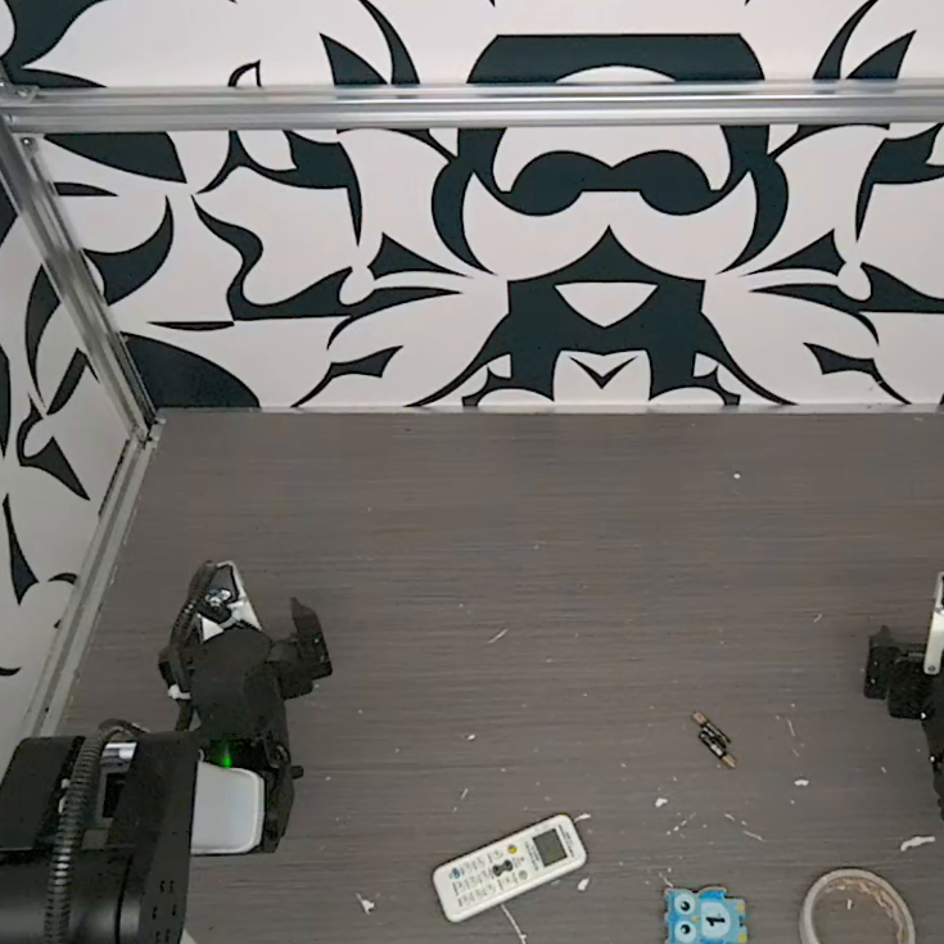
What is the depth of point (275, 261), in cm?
110.2
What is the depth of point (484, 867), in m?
0.849
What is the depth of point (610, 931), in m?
0.840
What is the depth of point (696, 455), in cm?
123.0
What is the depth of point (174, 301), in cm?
113.1
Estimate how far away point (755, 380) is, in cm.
125.5
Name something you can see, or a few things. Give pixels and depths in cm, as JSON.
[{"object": "aluminium frame rail", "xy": [312, 98], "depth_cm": 96.0}, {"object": "blue owl figure", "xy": [713, 918], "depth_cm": 82.8}]
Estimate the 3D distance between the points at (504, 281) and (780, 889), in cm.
70.9
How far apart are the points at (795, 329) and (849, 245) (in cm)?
12.2
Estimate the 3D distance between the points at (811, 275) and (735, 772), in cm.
57.2
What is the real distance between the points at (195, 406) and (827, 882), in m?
0.937
